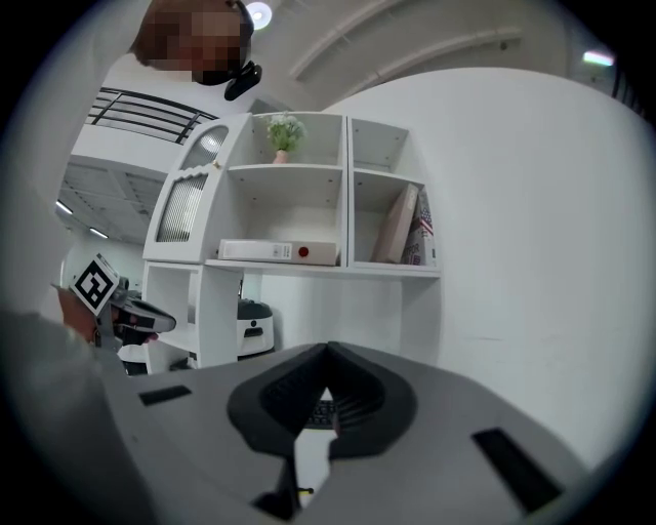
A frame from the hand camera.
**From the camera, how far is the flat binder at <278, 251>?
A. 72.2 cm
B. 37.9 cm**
B

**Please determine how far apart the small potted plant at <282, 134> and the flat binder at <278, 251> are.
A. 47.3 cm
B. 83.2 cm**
A

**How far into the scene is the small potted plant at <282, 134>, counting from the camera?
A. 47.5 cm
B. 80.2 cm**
A

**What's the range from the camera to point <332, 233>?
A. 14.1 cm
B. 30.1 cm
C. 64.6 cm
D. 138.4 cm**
C

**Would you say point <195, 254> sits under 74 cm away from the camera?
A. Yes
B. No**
A

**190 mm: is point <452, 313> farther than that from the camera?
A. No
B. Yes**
B

